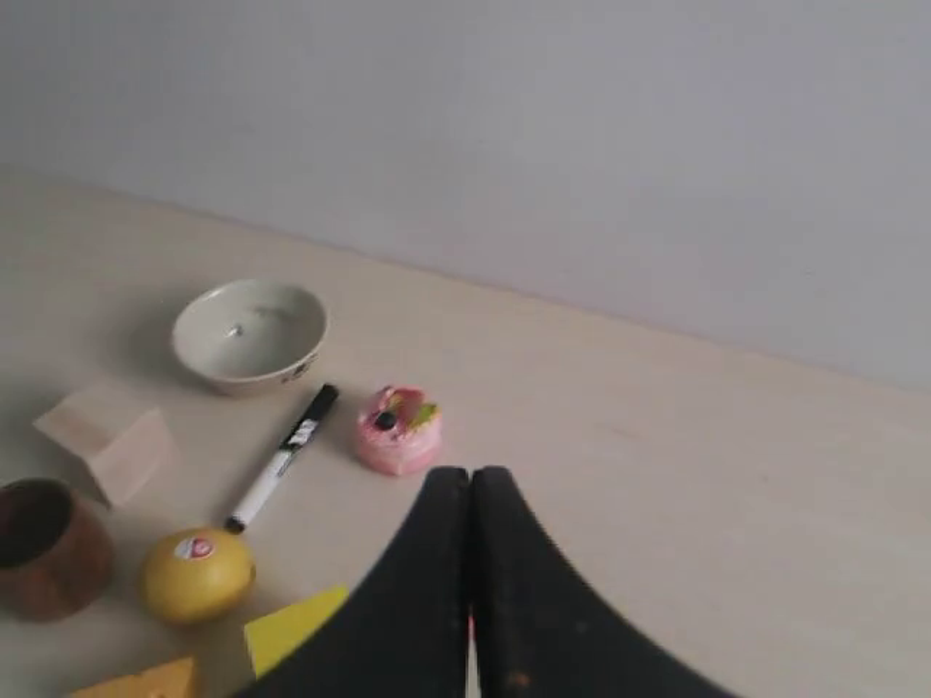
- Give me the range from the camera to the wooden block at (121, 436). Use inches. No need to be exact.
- Approx. 20 in
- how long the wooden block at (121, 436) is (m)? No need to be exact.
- Approx. 0.08 m
